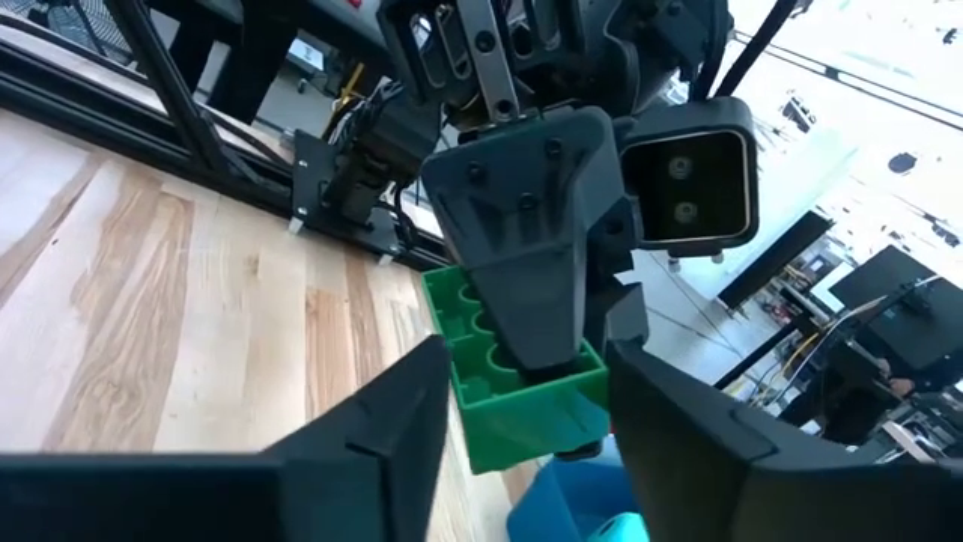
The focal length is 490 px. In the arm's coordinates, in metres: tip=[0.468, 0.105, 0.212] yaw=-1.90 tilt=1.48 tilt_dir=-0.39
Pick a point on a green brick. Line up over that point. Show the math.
Green brick: pixel (527, 422)
Going straight down, the gripper lands at: (529, 355)
Gap right in the picture: about 0.003 m
Gap up in the picture: about -0.013 m
Picture right, in the arm's axes = (cos(yaw), sin(yaw)) = (cos(-1.90), sin(-1.90)) = (-0.323, -0.946)
Picture up, in the arm's axes = (-sin(yaw), cos(yaw)) = (0.946, -0.323)
Move = gap right * picture right + gap up * picture up = 0.003 * (-0.323, -0.946) + (-0.013) * (0.946, -0.323) = (-0.013, 0.001) m
Goal = tip + move = (0.468, 0.105) + (-0.013, 0.001) = (0.455, 0.106) m
Distance to move = sqrt((-0.013)^2 + 0.001^2) = 0.013 m
Already lined up (within 0.02 m)? 0.013 < 0.02, so yes
